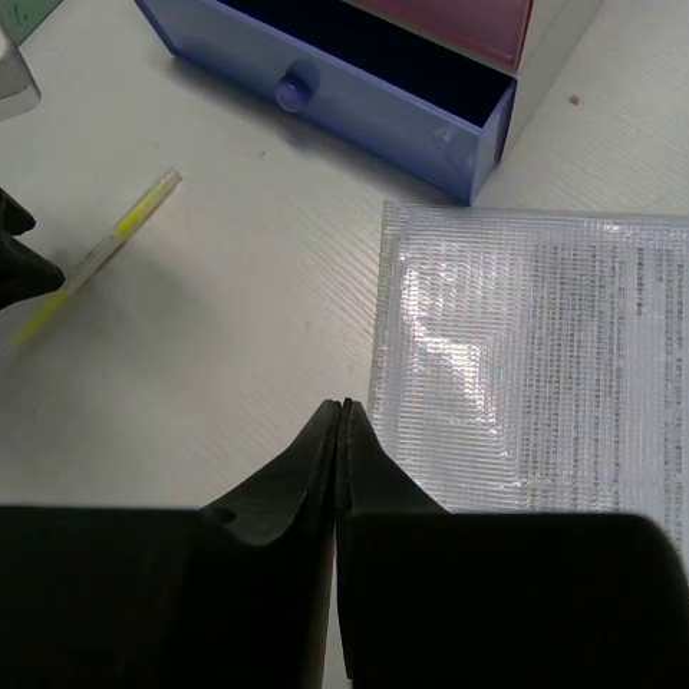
the blue drawer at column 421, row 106 from gripper fingertips: 16.7 centimetres
the yellow highlighter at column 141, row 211 left-right relation to gripper: Left
distance from camera to the yellow highlighter: 34.6 centimetres
